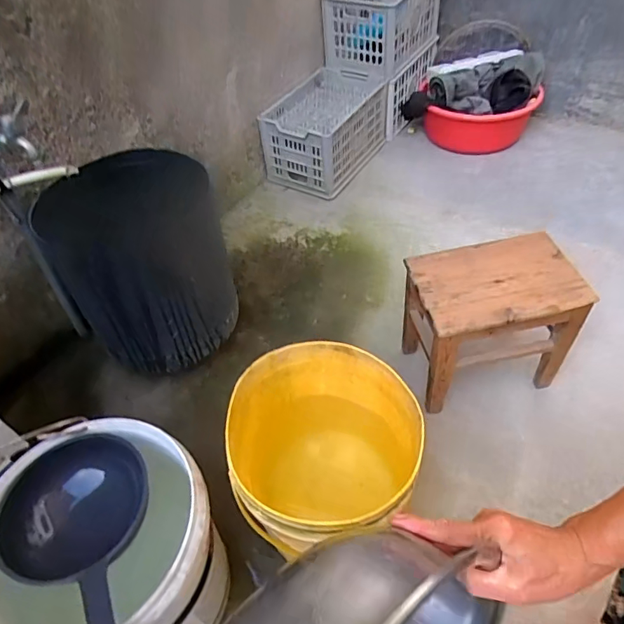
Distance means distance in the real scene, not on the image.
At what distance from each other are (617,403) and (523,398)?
224mm

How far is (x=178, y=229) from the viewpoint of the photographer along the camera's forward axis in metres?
0.98

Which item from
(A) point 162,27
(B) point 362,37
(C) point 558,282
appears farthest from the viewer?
(B) point 362,37

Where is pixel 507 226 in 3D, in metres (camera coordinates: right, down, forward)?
(0.671, -0.293, 1.624)

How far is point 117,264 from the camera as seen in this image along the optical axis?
3.078 ft

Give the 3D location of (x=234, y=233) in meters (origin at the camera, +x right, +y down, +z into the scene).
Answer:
(-0.256, -0.258, 1.556)

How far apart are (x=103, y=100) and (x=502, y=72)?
52.18 inches

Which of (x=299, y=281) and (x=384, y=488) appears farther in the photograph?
(x=299, y=281)

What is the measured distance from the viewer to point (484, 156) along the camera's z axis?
181.3 centimetres

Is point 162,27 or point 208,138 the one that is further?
point 208,138

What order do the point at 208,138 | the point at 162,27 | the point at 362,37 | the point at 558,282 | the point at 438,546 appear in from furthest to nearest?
the point at 362,37
the point at 208,138
the point at 162,27
the point at 558,282
the point at 438,546

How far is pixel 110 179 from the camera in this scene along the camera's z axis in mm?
998

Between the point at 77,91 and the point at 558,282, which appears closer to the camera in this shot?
the point at 558,282

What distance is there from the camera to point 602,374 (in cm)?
119.3

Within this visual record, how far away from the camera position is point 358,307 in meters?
1.35

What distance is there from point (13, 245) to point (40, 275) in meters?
0.10

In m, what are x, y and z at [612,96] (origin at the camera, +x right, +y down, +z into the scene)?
(1.127, -0.808, 1.772)

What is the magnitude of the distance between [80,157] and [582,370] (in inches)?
52.40

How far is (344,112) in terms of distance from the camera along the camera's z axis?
1.65 metres

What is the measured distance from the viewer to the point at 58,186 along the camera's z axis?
0.95m

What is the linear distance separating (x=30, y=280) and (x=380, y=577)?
3.599 feet

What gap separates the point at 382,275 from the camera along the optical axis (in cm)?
148.9

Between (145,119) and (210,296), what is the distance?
0.52 m
